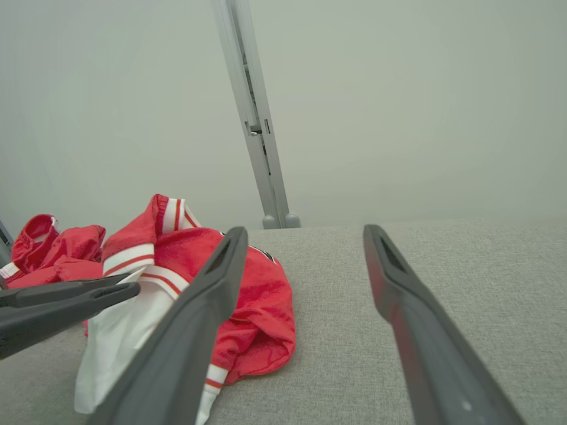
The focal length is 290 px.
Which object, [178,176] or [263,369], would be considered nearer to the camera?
[263,369]

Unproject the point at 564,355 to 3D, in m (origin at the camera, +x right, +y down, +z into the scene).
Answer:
(0.212, 0.108, 0.203)

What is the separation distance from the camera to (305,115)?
2.286 ft

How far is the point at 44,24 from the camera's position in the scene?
730 millimetres

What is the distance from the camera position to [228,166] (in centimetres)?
80.0

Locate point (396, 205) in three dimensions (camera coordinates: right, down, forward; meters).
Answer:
(0.293, -0.019, 0.746)

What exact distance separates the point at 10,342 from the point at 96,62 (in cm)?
79.8

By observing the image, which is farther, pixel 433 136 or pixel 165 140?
pixel 165 140

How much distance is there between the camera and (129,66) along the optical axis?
2.410ft

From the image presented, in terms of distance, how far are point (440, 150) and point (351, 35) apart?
32.7 centimetres

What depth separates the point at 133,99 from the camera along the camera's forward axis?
2.532 ft

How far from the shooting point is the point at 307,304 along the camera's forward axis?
0.979ft

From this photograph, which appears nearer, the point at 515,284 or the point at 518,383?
the point at 518,383

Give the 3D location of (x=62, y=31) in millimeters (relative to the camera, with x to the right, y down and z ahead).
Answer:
(-562, -461, 730)

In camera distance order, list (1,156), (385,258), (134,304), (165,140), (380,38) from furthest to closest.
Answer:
(1,156), (165,140), (380,38), (134,304), (385,258)

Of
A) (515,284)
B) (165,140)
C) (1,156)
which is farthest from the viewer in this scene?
(1,156)

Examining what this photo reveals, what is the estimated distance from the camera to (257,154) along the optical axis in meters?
0.767

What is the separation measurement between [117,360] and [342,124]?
2.045 feet

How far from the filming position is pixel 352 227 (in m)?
0.460

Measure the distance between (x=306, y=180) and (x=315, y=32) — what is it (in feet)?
1.113

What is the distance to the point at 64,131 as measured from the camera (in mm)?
858

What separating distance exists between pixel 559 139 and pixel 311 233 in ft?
2.011

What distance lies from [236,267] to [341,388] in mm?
177
